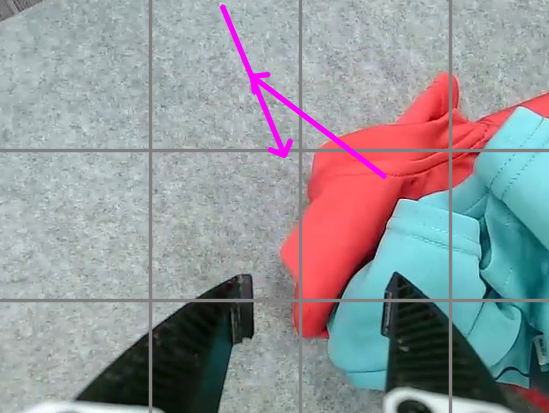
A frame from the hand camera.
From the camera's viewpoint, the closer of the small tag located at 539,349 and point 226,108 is the small tag located at 539,349.
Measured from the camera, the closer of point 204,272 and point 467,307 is point 467,307.
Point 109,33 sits 0.262 m from the camera.
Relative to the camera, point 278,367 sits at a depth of 0.255 m.
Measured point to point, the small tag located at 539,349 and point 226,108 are 0.205 m apart.
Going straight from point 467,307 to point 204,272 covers 0.144 m.
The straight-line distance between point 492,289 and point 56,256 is 0.239 m.
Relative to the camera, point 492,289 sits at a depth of 0.199 m.
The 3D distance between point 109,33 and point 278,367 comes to 0.225 m.
